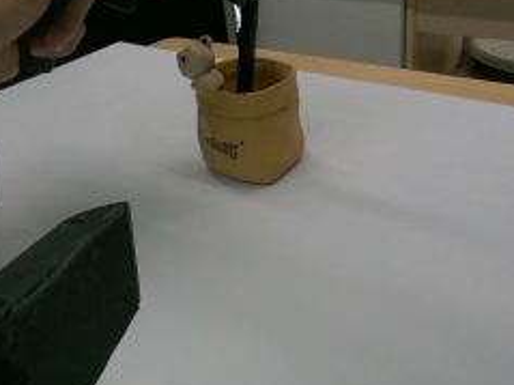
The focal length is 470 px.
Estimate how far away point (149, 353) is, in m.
0.242
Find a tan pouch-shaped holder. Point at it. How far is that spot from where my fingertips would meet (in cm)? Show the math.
Where the fingertips would meet: at (339, 218), depth ≈ 11.2 cm
Tan pouch-shaped holder: at (250, 132), depth ≈ 33.4 cm
Forward = object depth − fingertip depth = 33.4 − 11.2 = 22.2 cm
Right of the fingertips ≈ -4.6 cm
Down from the fingertips ≈ -4.8 cm
Distance = √(forward² + right² + down²) = √(22.2² + (-4.6)² + (-4.8)²) = 23.2 cm
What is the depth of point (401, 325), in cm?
24.3
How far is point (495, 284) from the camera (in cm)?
25.9
